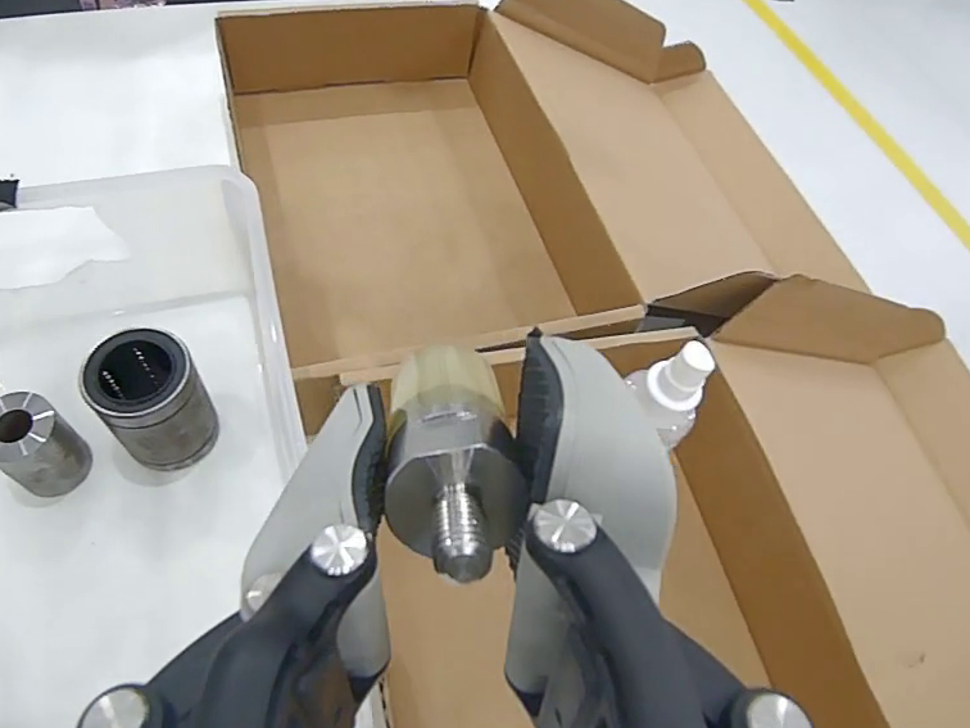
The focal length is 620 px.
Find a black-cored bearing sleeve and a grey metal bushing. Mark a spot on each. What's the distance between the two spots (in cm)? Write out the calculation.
Black-cored bearing sleeve: at (149, 401), depth ≈ 29.0 cm
Grey metal bushing: at (25, 441), depth ≈ 29.0 cm
Offset in the image plane ≈ 6.5 cm
Depth offset = 29.0 − 29.0 = 0.0 cm
Distance = √(offset in the image plane² + depth offset²) = √(6.5² + 0.0²) = 6.5 cm
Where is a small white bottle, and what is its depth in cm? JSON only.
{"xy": [676, 374], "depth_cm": 26.3}
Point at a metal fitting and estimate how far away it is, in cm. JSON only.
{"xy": [440, 468], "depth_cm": 10.8}
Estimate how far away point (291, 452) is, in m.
0.262
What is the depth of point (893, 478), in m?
0.384
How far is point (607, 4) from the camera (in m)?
0.523
